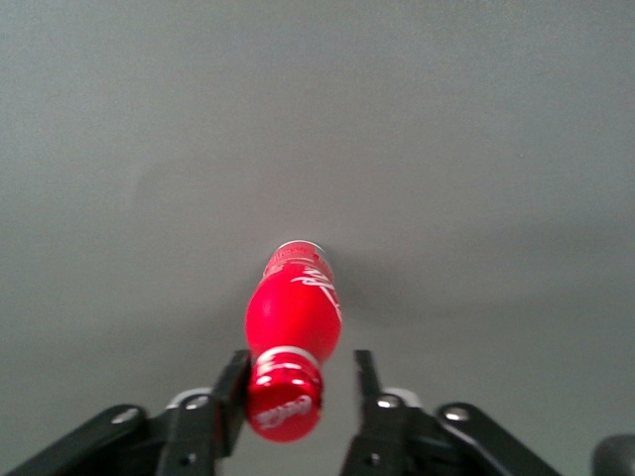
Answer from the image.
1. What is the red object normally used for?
Holding a drink
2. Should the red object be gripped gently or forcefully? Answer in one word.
Gently
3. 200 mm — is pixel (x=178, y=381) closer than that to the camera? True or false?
false
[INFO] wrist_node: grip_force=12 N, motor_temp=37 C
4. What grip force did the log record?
12 N
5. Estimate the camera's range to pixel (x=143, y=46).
283 mm
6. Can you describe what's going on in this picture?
A shiny red bottle with white lettering sits on a plain grey surface. Two black gripper fingers with visible screws reach in from the bottom edge, one on either side of the bottle's near end.
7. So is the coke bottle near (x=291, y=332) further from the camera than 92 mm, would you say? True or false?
true
